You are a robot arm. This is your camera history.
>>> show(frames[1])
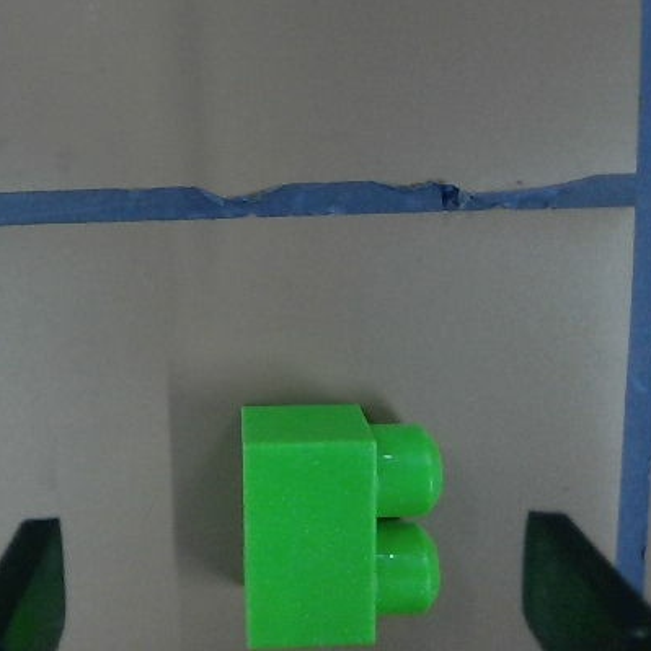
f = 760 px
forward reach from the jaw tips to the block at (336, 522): 5.1 cm
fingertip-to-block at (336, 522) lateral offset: right: 1.7 cm
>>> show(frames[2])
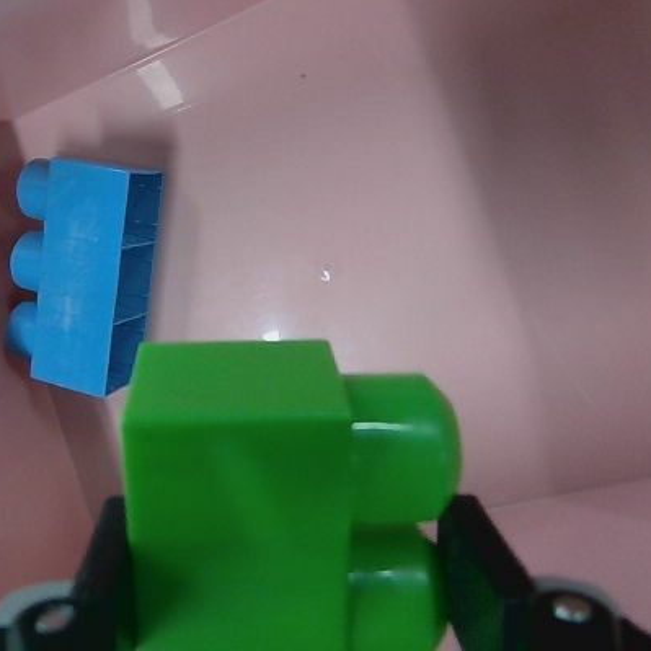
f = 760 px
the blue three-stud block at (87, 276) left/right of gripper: left
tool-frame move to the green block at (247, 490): left: 0.9 cm, up: 2.2 cm, back: 2.8 cm
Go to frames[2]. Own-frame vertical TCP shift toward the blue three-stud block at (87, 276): up
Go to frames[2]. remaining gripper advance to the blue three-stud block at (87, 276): 15.3 cm
